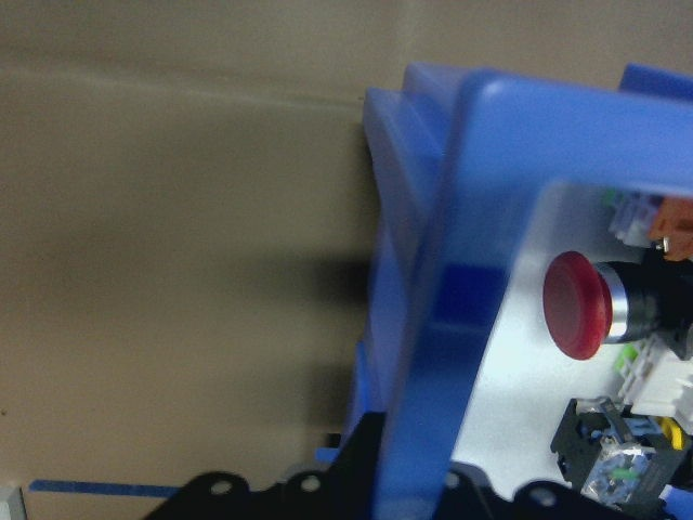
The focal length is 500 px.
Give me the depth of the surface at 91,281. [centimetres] 24.1 cm.
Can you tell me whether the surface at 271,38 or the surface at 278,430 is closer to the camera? The surface at 271,38.
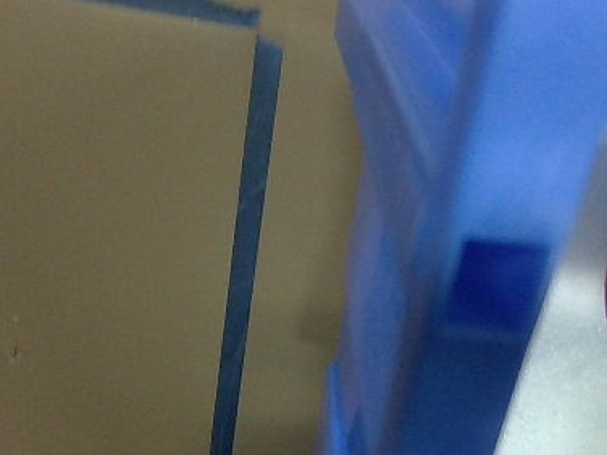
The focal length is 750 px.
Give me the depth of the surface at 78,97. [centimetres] 28.2 cm.
